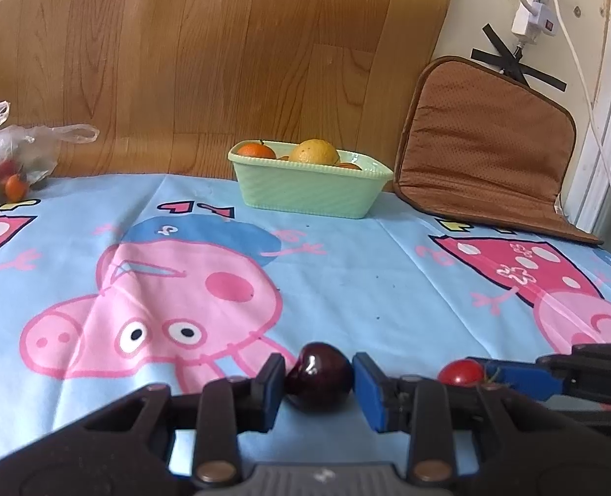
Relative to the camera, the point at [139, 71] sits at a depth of 422 millimetres.
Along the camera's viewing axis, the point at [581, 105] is 542 millimetres out.
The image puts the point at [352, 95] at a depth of 494 millimetres.
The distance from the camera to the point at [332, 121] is 510 millimetres.
